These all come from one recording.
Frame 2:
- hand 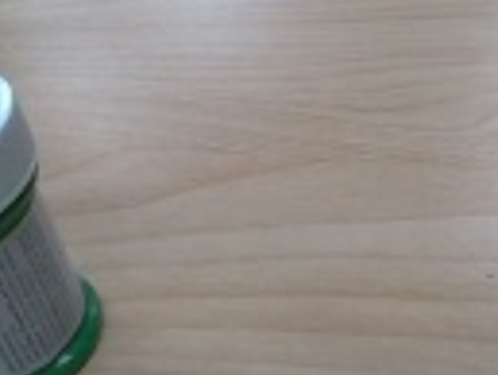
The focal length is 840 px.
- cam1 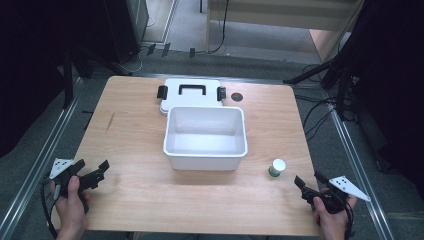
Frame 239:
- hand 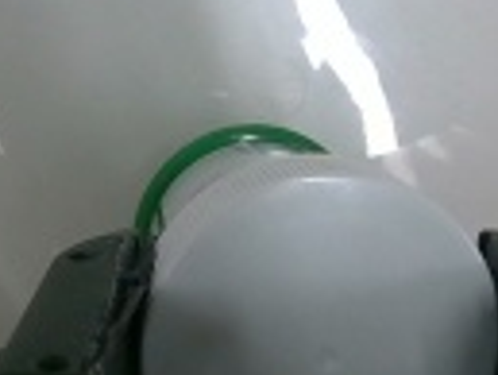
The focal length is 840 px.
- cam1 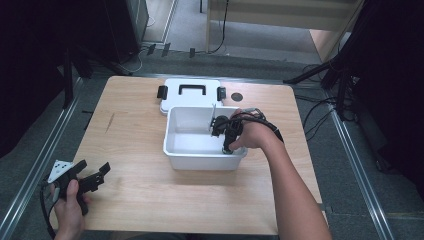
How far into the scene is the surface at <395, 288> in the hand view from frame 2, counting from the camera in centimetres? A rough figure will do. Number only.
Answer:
17
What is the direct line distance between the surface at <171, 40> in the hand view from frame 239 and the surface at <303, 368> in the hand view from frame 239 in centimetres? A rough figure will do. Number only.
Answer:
8
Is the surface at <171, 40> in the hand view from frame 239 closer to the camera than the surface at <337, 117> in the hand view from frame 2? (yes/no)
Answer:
yes
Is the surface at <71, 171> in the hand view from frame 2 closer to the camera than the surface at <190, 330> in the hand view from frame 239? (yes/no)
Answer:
no
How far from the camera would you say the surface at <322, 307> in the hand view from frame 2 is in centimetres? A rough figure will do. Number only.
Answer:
17
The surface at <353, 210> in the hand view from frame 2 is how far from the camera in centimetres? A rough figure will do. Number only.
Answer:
19
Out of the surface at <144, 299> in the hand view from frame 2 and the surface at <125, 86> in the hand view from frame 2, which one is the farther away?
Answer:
surface at <125, 86> in the hand view from frame 2
